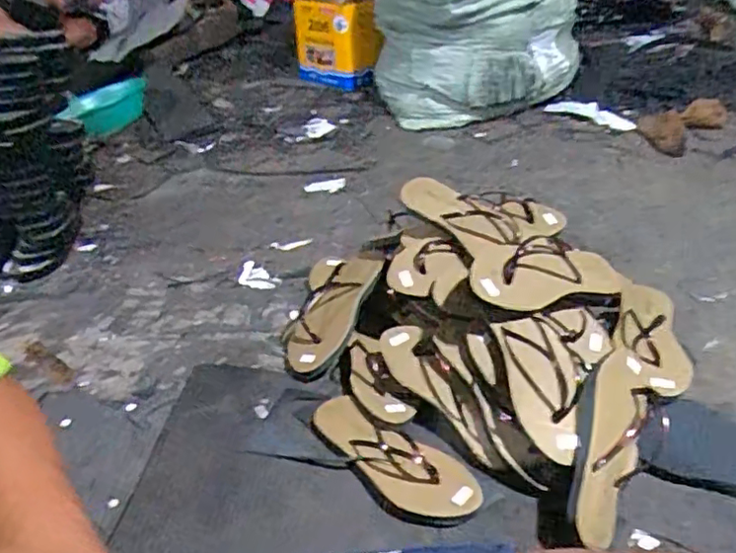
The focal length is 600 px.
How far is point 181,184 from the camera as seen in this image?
1.435 m

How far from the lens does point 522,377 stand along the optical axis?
708 millimetres

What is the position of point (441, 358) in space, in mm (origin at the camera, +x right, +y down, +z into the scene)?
(95, 107, 777)

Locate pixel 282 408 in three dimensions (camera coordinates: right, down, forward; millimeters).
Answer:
(-114, 176, 799)

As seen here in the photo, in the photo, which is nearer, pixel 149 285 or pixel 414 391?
pixel 414 391

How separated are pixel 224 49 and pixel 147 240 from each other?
0.986 meters

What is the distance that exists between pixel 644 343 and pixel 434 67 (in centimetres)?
95.1

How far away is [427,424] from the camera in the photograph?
0.773m

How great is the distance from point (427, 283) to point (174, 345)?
410 mm

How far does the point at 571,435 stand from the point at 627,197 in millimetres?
771

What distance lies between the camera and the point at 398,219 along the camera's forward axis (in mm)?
1046

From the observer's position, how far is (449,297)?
799 millimetres

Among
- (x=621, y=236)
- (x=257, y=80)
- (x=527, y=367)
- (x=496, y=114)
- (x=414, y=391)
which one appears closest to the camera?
(x=527, y=367)

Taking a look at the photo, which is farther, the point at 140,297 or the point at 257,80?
the point at 257,80

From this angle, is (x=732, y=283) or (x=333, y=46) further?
(x=333, y=46)

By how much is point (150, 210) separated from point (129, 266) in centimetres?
23.8

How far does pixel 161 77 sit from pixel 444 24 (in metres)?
0.910

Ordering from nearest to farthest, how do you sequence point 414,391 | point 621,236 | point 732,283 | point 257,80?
point 414,391 → point 732,283 → point 621,236 → point 257,80

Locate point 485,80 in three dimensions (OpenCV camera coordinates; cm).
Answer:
(29.2, -48.4, 148.2)

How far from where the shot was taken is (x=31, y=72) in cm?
110.2

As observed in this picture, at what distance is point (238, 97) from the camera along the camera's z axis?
5.814 feet

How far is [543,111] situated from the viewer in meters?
1.566

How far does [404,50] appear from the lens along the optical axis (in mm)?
1535
